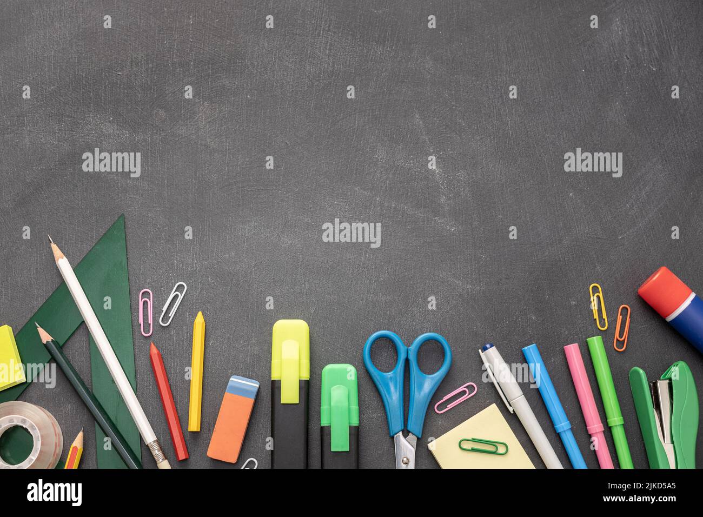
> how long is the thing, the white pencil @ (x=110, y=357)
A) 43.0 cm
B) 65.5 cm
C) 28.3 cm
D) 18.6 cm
D
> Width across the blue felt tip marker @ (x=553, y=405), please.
1.0 cm
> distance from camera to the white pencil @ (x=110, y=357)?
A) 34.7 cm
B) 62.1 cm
B
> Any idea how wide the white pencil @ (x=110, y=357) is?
0.8 cm
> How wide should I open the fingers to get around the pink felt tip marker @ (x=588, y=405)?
1.1 cm
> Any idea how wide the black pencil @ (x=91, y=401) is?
0.8 cm
